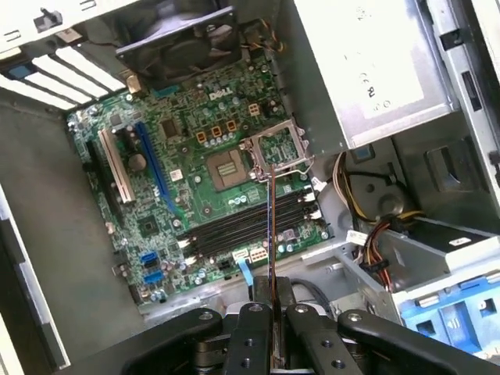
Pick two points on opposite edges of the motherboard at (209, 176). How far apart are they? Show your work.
Physical span ≈ 24.9 cm
Edge pixels: (101, 210), (306, 146)
Apparent span = √((306 − 101)² + (210 − 146)²) = 215 px
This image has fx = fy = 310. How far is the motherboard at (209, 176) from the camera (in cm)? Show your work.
Distance = focal length × physical span ÷ apparent span = 310 × 24.9 ÷ 215 = 35.9 cm
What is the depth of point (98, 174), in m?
0.357
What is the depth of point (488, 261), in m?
0.210
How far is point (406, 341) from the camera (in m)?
0.090
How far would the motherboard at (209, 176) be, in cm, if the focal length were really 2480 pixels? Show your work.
Distance = focal length × physical span ÷ apparent span = 2480 × 24.9 ÷ 215 = 287.2 cm
